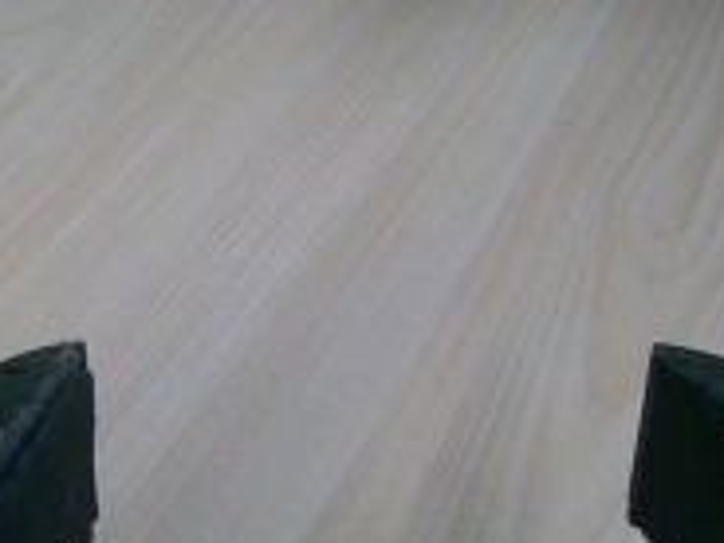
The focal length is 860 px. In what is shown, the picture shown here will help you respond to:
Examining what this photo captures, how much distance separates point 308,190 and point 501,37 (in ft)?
0.265

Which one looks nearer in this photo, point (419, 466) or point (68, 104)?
point (419, 466)

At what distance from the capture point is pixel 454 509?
0.503 feet

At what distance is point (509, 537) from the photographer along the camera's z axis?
0.151 meters

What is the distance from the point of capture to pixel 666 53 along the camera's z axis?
0.247m

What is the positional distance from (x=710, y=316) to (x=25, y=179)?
155 millimetres

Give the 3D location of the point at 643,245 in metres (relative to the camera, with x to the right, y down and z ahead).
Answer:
(0.063, -0.005, 0.200)

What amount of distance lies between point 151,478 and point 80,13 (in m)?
0.142

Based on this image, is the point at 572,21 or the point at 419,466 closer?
the point at 419,466

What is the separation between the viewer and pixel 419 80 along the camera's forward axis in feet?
0.754

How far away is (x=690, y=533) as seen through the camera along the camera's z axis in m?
0.091

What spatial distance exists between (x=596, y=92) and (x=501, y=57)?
0.087ft

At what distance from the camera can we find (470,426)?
16.5cm

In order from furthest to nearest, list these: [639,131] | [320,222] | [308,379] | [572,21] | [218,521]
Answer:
[572,21], [639,131], [320,222], [308,379], [218,521]

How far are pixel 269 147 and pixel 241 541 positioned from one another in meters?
0.099

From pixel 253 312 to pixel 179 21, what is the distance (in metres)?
0.100

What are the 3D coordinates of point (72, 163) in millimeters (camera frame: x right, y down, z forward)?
(-68, -25, 198)

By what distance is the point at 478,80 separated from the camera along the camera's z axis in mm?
232

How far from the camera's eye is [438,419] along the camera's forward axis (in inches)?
6.49

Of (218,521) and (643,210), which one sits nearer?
(218,521)

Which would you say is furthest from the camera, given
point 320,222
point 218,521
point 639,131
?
point 639,131

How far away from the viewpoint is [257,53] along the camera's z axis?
23.1cm

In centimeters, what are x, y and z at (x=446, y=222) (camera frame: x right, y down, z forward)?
(1.9, -1.1, 19.8)
